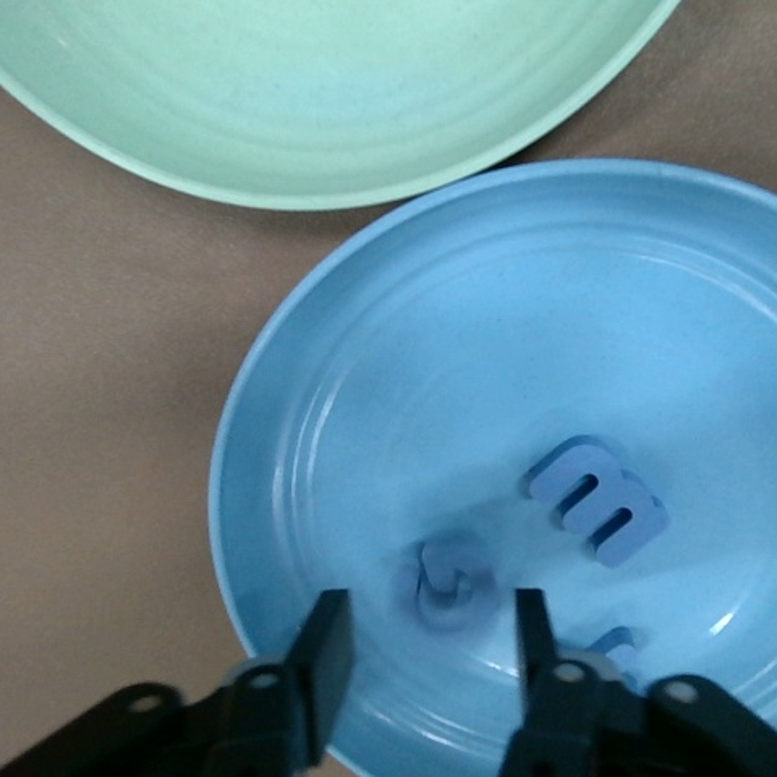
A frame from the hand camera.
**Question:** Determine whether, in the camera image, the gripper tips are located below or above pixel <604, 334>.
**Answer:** below

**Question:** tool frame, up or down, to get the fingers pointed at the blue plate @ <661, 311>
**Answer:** up

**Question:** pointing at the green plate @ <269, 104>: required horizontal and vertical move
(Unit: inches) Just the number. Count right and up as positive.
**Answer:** [-2, +5]

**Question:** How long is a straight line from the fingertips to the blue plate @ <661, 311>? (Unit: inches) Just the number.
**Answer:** 4

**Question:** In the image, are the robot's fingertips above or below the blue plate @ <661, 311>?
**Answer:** below

